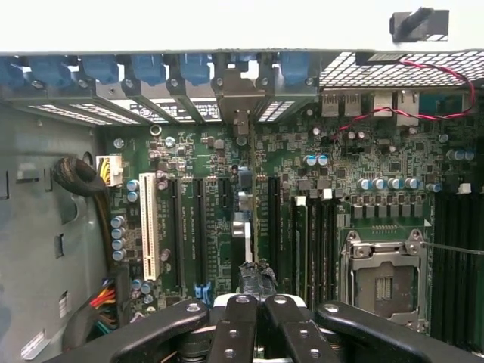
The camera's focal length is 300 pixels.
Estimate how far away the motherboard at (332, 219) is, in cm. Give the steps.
Physical size ≈ 31.4 cm
Endpoints: (111, 202), (479, 231)
Size in pixels = √((479 - 111)² + (231 - 202)²) = 369 px
Distance = focal length · physical size / size in pixels = 300 · 31.4 / 369 = 25.5 cm
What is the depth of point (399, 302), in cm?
25.7
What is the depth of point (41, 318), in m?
0.168
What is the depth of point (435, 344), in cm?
8.1
